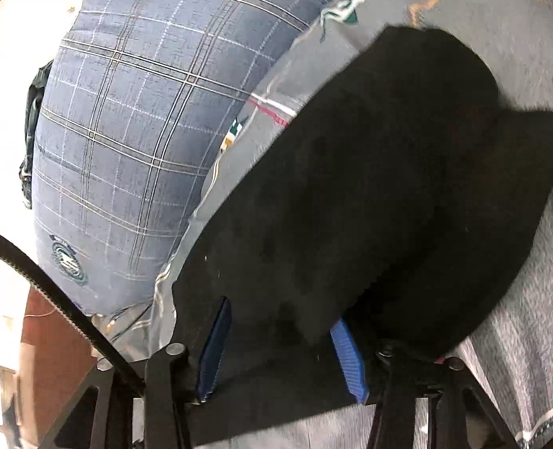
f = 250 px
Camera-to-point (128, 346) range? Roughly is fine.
49 centimeters
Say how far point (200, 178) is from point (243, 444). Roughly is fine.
41 centimeters
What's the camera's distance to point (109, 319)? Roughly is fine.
58 centimeters
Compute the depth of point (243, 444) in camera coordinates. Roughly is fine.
16 centimeters
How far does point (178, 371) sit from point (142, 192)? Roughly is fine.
42 centimeters
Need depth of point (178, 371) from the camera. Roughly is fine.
7 centimeters
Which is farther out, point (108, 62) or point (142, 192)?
point (142, 192)
